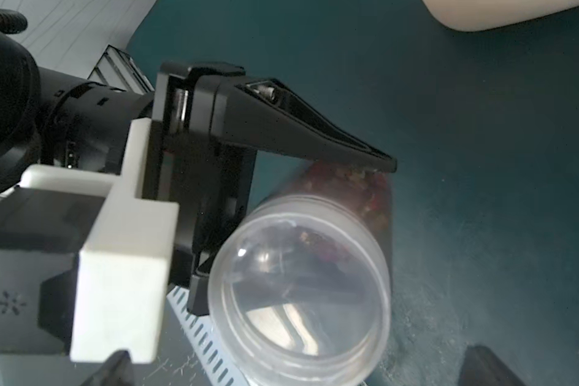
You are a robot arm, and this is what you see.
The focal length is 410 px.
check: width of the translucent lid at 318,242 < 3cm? No.
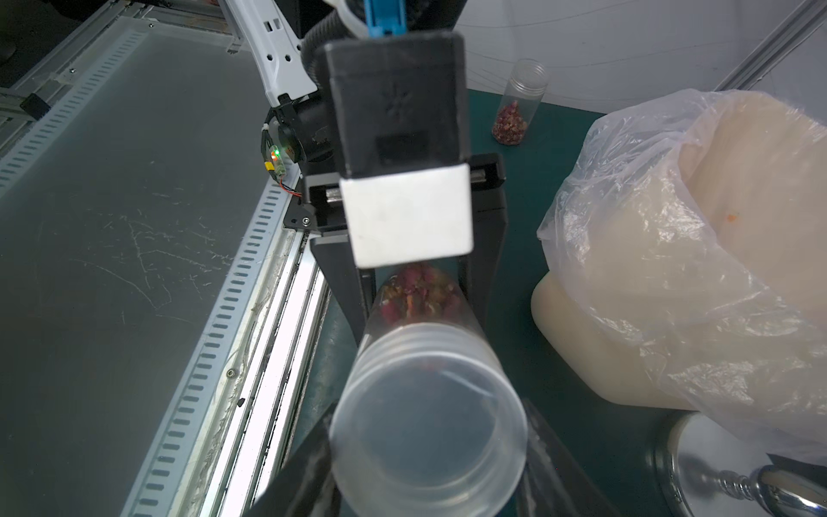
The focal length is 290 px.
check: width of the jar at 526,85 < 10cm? Yes.
